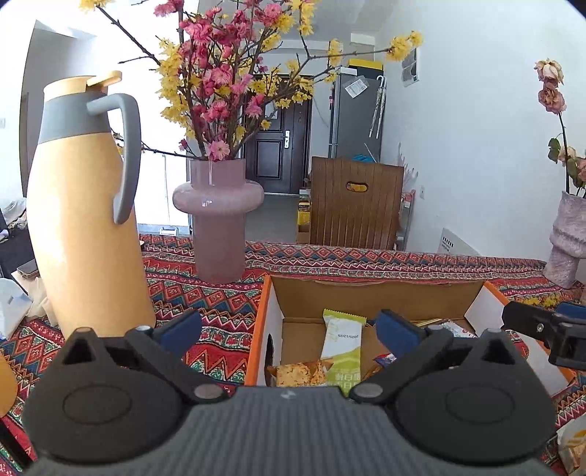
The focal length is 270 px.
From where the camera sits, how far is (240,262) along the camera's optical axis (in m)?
0.458

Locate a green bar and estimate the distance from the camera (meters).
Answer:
(342, 344), 0.288 meters

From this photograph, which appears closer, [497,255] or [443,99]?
[497,255]

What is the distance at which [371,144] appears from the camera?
109.41 inches

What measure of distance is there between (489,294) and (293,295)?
0.944 feet

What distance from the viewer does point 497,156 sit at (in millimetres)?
911

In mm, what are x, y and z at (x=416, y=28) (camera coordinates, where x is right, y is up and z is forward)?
(1018, 1728, 1494)

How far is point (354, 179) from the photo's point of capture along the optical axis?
1.107 m

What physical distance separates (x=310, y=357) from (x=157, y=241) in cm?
46.6

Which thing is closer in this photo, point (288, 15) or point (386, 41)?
point (288, 15)

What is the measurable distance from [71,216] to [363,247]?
112.4 cm

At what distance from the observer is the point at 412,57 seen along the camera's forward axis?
1.675 metres

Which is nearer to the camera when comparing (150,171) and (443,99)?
(443,99)

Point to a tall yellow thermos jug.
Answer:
[84,216]

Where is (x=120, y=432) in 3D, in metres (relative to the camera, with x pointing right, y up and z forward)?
(-0.034, -0.038, 0.038)

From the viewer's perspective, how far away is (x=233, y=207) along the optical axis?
0.396 m

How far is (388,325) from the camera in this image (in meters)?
0.118

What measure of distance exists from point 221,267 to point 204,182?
140mm

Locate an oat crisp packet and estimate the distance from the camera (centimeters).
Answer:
[299,374], 21.4 centimeters

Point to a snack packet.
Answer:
(575, 443)

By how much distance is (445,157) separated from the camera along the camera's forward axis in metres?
1.404
